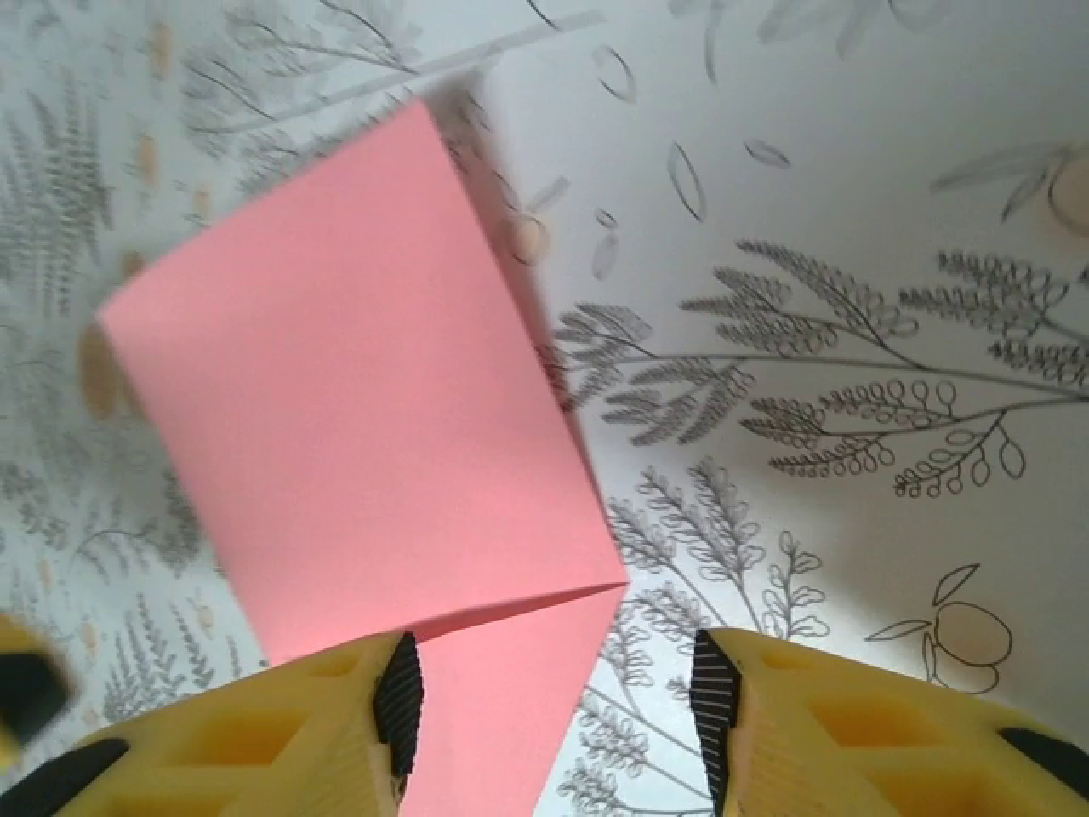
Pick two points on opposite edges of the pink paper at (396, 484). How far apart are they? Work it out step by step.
True size ≈ 14.0 cm
Opposite edges: (257, 203), (544, 781)
Size in pixels = sqrt((544 - 257)^2 + (781 - 203)^2) = 645 px
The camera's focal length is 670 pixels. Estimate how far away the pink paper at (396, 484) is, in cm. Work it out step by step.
Distance = focal length * true size / size in pixels = 670 * 14.0 / 645 = 14.5 cm
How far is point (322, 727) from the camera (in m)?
0.066
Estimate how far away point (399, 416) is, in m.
0.144
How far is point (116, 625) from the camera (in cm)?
28.7
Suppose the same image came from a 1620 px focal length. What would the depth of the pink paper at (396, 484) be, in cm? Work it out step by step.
Distance = focal length * true size / size in pixels = 1620 * 14.0 / 645 = 35.2 cm
